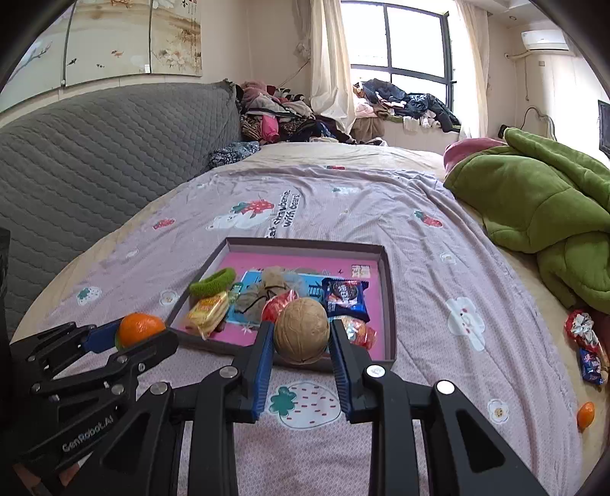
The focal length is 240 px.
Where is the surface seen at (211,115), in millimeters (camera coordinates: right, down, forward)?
(-573, -955, 1166)

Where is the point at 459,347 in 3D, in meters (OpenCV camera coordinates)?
(0.205, 0.106, 0.245)

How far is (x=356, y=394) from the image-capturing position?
0.233 feet

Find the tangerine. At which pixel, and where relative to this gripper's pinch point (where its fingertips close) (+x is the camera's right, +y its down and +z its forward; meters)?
[140,328], offset (-0.110, 0.005, -0.004)

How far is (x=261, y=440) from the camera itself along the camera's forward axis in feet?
0.592

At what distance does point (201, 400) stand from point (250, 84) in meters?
2.247

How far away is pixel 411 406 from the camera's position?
63mm

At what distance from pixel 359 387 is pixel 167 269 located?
45.1 centimetres

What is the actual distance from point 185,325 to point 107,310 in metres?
0.222

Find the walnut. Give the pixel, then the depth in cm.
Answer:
[301, 330], 10.3 cm

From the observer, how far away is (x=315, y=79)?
1.824m

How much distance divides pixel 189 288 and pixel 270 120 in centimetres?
172.2

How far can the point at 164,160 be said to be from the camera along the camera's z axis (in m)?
0.864

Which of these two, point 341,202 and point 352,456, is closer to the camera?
point 352,456

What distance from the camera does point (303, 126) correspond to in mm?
1653

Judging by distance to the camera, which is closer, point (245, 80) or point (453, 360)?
point (453, 360)

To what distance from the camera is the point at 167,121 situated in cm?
83.9

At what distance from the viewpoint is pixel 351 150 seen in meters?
1.249

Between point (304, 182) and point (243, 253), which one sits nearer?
point (243, 253)
